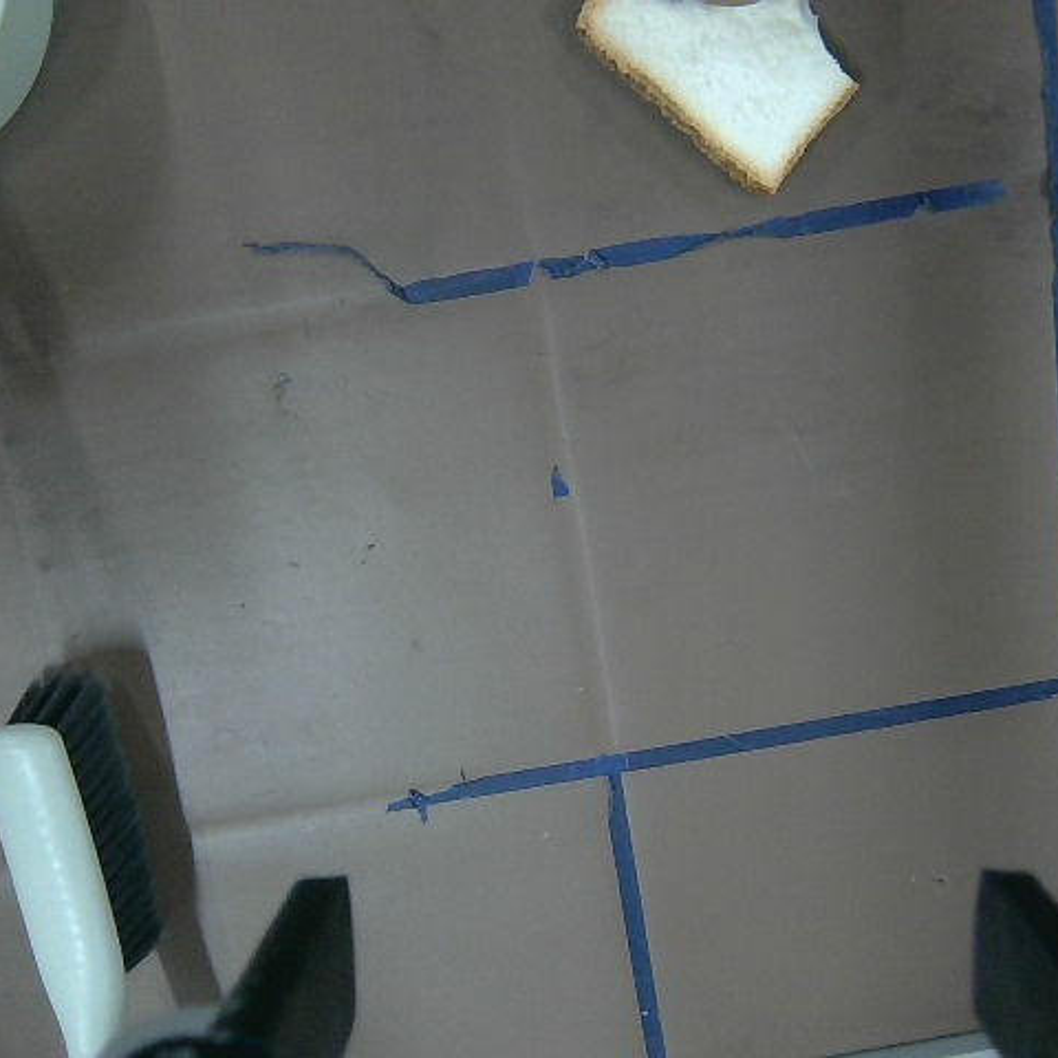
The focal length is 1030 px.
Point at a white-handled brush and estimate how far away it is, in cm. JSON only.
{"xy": [54, 770], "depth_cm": 43.8}
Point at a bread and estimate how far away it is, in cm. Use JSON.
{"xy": [748, 78], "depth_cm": 42.6}
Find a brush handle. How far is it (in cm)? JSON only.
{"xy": [42, 827], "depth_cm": 44.0}
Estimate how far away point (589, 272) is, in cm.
45.6
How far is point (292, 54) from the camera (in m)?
0.432
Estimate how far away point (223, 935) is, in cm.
52.3
